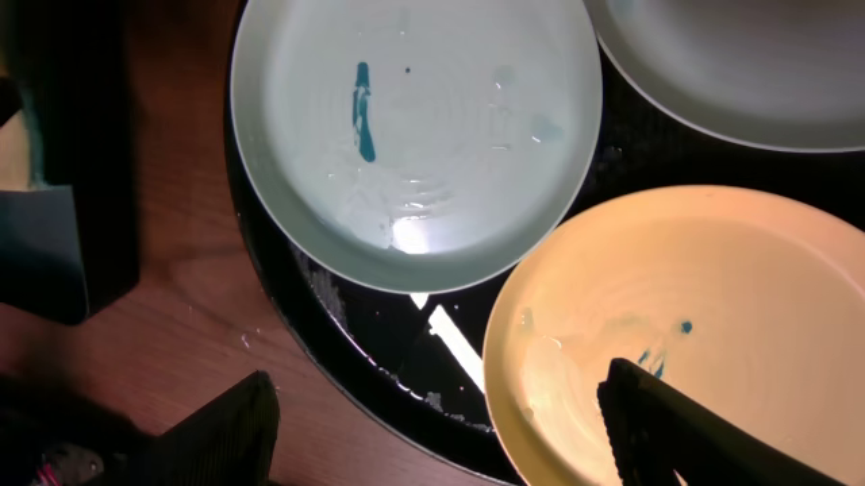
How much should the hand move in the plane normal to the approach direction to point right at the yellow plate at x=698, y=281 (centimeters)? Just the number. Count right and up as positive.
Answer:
(12.6, -3.1)
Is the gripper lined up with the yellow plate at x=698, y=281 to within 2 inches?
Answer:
nope
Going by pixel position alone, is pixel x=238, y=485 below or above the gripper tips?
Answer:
below
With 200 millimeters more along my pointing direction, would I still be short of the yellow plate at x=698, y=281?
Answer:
nope
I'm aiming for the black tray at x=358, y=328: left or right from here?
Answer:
left
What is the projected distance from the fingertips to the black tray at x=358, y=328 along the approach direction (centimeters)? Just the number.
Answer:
15.4
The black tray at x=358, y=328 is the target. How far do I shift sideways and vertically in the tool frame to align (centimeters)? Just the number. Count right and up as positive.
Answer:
(-4.4, -9.2)
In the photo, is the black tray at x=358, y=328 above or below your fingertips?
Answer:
above
